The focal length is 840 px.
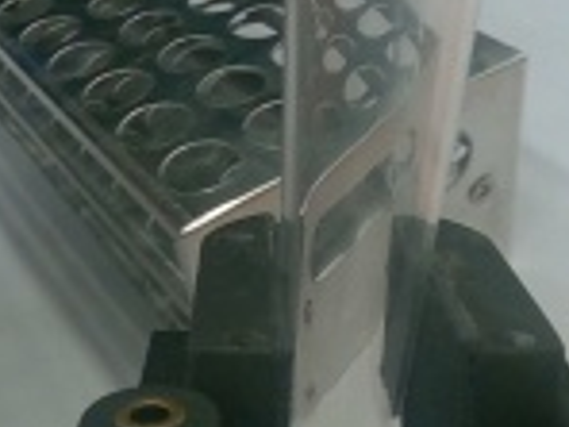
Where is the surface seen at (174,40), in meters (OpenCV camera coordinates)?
(-0.031, -0.048, 0.242)

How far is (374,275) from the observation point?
2.91 inches

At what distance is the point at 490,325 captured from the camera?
0.246 feet

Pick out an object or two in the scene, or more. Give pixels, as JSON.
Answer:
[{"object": "clear glass test tube", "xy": [382, 82]}]

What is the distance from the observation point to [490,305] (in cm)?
7.8

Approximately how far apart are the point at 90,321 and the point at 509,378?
0.212m

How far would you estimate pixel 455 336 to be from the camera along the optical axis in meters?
0.075

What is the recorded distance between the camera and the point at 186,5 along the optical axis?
257 millimetres

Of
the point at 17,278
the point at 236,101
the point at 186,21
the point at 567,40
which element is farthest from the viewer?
the point at 567,40

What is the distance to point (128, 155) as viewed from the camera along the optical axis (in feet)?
0.669

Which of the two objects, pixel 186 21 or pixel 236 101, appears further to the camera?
pixel 186 21

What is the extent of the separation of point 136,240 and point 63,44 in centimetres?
6.9

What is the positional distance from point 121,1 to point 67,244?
0.283 ft

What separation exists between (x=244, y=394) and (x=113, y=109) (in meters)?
0.157

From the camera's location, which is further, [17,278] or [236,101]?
[17,278]

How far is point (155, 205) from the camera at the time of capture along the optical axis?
189 millimetres

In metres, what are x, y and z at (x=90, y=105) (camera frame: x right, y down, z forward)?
(-0.051, -0.028, 0.223)

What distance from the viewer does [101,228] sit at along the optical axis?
0.260 meters
